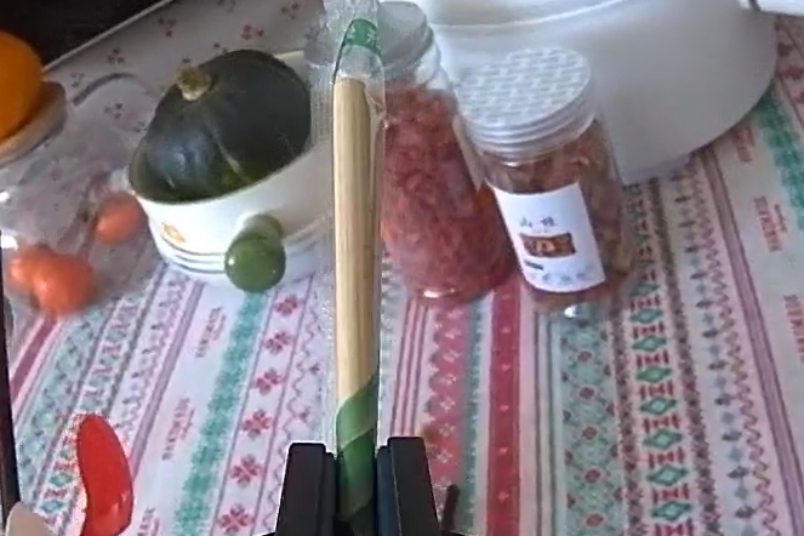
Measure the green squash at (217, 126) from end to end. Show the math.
Real size ≈ 11.0 cm
Edges: (134, 158), (308, 93)
Size in the image = √((308 - 134)² + (158 - 93)²) = 186 px
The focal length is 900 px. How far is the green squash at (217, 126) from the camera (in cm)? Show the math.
Depth = focal length × real size / size in the image = 900 × 11.0 / 186 = 53.2 cm
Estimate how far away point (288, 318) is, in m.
0.489
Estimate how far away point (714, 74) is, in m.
0.428
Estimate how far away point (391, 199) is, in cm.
41.6
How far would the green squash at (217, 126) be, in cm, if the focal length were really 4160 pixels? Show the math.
Depth = focal length × real size / size in the image = 4160 × 11.0 / 186 = 246.0 cm
